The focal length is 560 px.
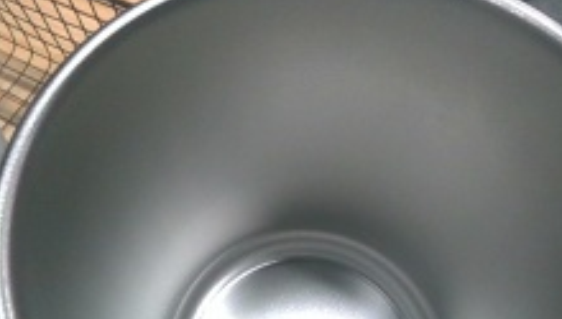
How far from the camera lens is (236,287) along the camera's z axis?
0.366ft

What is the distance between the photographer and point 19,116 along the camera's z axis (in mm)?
281

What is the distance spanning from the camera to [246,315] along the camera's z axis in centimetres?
10.9

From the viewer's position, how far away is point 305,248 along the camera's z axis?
113 millimetres

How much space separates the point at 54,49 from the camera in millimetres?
303

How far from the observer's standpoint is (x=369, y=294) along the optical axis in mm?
111

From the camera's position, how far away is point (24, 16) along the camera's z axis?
0.316 m

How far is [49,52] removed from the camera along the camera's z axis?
0.990 ft

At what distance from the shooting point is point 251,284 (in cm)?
11.2
